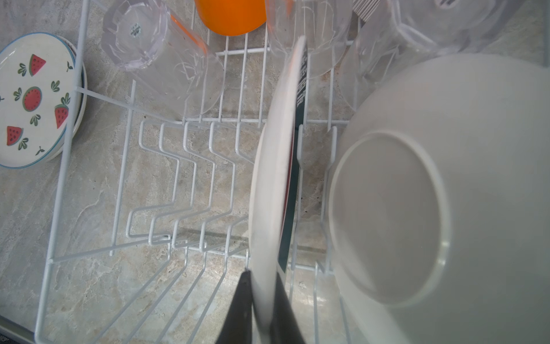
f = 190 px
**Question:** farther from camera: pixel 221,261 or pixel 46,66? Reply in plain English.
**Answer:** Pixel 46,66, I'd say.

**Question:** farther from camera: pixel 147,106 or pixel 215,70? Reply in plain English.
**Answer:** Pixel 147,106, I'd say.

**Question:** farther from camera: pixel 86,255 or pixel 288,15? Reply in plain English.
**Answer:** Pixel 86,255, I'd say.

